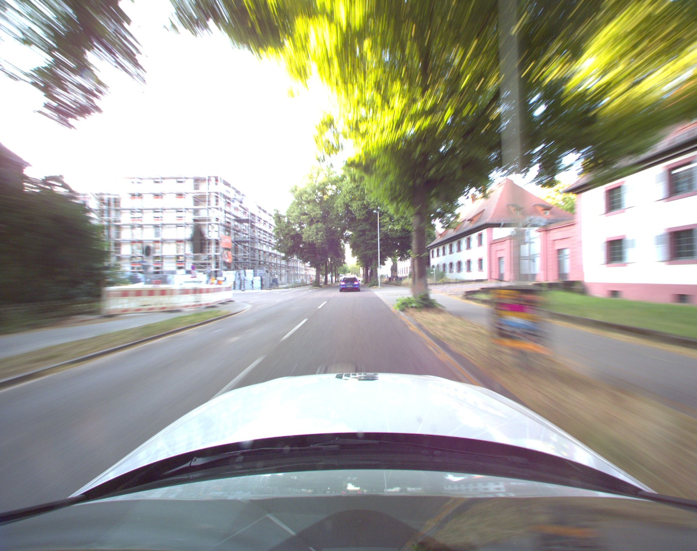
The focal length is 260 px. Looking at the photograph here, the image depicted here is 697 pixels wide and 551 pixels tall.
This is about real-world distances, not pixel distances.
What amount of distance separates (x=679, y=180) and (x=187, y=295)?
80.2 ft

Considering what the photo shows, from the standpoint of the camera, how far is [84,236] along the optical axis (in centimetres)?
938

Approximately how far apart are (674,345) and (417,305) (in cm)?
569

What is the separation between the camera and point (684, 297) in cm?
1196

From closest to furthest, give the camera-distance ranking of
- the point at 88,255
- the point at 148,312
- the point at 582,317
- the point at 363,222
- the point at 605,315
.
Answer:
1. the point at 582,317
2. the point at 605,315
3. the point at 88,255
4. the point at 148,312
5. the point at 363,222

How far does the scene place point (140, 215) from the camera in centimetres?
3431

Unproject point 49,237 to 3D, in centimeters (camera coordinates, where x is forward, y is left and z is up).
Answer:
(884, 1030, 123)

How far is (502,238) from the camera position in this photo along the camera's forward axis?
27154 millimetres

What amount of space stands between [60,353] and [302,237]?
1255 inches

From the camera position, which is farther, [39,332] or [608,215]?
[608,215]

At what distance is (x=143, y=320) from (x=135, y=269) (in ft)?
110

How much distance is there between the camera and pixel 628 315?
755 centimetres

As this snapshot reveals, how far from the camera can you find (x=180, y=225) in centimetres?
3433

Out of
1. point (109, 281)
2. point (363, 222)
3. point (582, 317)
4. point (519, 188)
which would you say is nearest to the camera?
point (519, 188)

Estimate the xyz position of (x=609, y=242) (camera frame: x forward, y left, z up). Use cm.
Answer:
(1546, -1516, 187)

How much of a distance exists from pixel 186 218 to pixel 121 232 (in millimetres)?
9134

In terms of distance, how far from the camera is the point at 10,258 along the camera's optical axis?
7.66 m

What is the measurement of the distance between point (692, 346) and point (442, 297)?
11.1 metres

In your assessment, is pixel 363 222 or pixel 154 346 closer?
pixel 154 346

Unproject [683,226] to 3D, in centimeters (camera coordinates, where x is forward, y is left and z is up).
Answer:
(1185, -1502, 213)

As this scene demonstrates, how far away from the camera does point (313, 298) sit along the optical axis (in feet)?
57.2

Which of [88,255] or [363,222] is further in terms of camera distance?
[363,222]

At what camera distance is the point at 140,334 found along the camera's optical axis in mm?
6591
